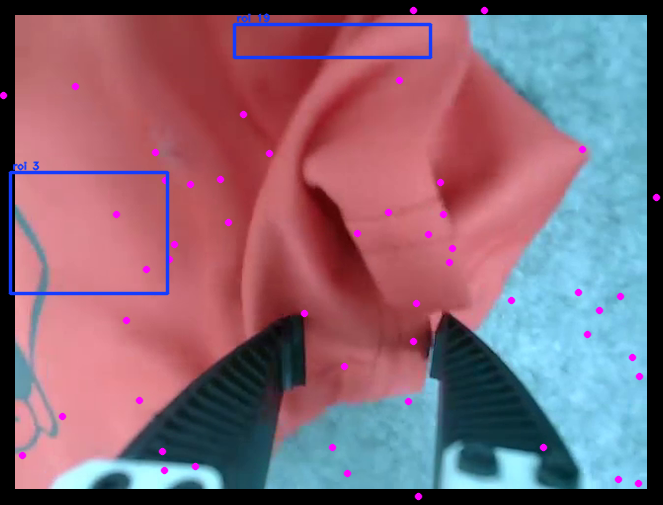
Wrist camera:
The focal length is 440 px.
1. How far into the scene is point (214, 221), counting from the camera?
Roughly 5.1in.
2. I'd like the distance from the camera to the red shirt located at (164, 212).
Roughly 5.0in.
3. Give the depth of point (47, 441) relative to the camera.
Roughly 6.0in.
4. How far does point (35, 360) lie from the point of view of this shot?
Roughly 5.7in.
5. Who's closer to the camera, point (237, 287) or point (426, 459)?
Point (237, 287).
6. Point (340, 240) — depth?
Roughly 4.8in.
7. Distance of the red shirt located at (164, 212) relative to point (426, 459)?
Roughly 4.7in.
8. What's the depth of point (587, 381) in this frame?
Roughly 5.7in.
